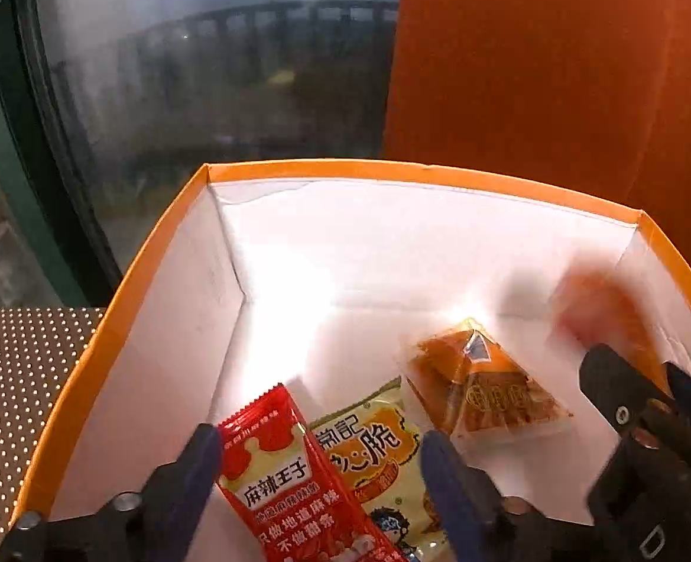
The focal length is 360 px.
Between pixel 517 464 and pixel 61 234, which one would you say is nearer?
pixel 517 464

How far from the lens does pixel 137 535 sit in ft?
0.175

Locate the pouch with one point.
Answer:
[599, 310]

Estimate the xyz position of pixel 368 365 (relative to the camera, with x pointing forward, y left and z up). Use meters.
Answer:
(0.216, -0.014, -0.051)

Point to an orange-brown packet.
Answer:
(486, 391)

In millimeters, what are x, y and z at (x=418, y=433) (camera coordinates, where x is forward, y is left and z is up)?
(177, -39, -79)

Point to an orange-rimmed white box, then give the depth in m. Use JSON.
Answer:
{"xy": [126, 303], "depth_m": 0.114}

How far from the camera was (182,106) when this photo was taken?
31.8 cm

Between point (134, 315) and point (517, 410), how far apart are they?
0.207 metres

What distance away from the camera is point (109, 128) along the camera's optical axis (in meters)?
0.325

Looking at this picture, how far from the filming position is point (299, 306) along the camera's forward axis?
8.98 inches

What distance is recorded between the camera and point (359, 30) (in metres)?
0.267

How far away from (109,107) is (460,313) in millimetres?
404

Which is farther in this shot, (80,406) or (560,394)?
(560,394)

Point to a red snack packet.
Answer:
(333, 540)

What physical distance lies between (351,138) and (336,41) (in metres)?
0.102

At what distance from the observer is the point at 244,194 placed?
17.5cm

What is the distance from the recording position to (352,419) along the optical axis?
0.186 m

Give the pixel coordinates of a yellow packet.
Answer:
(375,457)

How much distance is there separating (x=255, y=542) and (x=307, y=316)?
13.9cm

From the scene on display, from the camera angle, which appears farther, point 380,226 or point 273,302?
point 273,302

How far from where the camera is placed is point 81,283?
40.2cm
